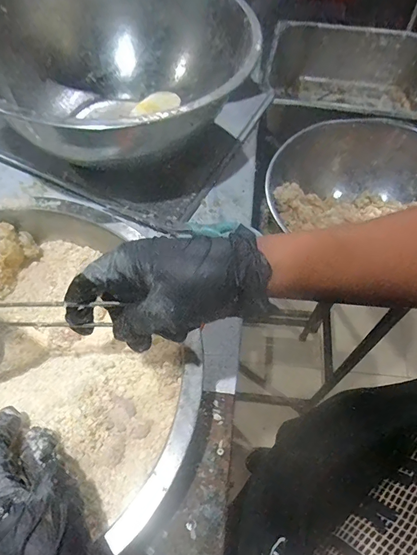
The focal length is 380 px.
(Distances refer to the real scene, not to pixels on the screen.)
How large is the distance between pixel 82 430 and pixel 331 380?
0.85m

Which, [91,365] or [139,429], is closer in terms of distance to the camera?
[139,429]

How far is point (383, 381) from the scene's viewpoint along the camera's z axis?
1.36 meters

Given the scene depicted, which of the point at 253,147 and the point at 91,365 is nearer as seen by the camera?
the point at 91,365

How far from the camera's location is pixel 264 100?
0.63 m

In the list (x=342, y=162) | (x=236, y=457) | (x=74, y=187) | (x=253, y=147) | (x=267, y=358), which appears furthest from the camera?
(x=267, y=358)

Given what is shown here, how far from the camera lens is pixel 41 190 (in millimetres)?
534

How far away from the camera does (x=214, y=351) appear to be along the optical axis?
0.40 metres

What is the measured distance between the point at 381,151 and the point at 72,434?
2.125 feet

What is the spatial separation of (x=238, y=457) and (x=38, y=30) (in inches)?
44.55

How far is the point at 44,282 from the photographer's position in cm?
43.0

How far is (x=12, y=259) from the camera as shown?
41.5cm

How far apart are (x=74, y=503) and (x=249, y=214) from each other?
39.3 cm

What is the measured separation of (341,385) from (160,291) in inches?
53.01

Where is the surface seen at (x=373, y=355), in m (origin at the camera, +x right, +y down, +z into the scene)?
(0.576, 0.280, 1.319)

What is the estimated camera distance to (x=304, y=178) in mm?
700

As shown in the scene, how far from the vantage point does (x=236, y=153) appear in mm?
582

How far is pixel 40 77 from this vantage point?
1.901 feet

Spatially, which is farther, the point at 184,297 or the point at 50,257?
the point at 50,257

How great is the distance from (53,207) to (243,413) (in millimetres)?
1040

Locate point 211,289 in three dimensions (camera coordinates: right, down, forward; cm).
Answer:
(0.2, 0.9, 23.3)

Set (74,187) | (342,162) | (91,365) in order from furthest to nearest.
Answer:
(342,162), (74,187), (91,365)

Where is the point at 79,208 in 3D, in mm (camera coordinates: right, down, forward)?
(-135, -68, 407)
